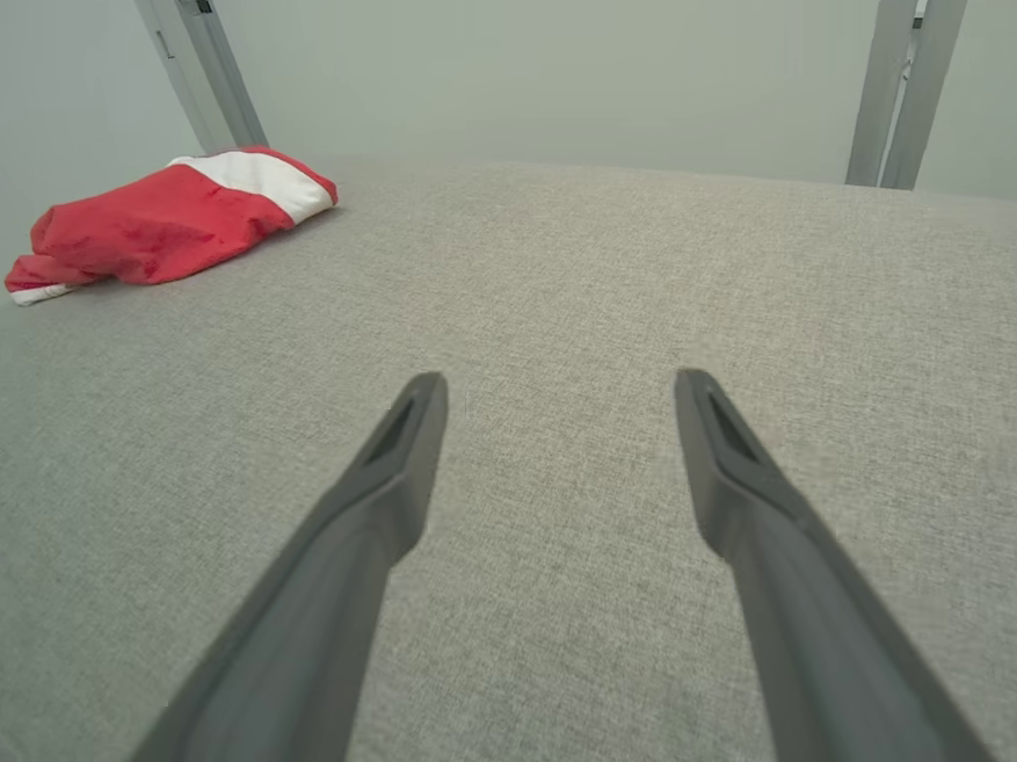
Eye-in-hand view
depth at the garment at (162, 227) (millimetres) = 382
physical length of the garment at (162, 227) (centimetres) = 24
